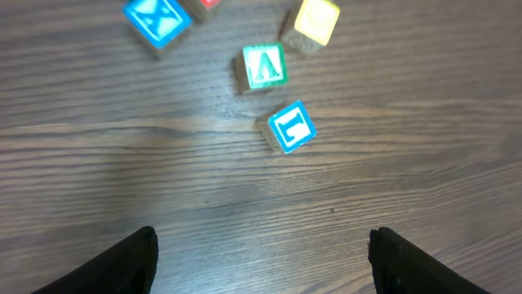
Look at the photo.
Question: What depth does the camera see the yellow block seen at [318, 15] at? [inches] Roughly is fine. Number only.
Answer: 8

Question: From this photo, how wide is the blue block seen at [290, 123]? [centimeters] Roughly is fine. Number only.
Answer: 3

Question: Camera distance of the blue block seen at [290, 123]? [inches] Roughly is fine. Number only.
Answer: 8

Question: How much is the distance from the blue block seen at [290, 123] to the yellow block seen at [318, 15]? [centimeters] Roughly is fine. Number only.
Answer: 8

